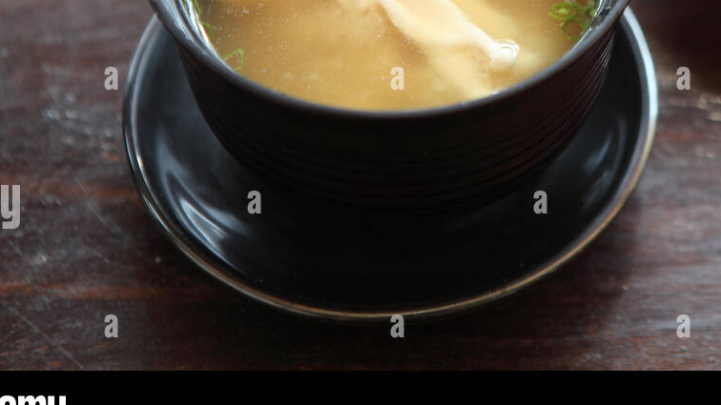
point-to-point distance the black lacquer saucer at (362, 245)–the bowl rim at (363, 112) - 5.5 centimetres
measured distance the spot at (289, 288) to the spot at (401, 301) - 2.6 centimetres
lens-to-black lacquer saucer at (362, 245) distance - 38.7 centimetres
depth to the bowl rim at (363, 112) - 34.3 centimetres
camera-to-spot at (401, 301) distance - 37.5 centimetres
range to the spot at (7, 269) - 39.9 centimetres
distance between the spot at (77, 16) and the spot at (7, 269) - 7.4 centimetres
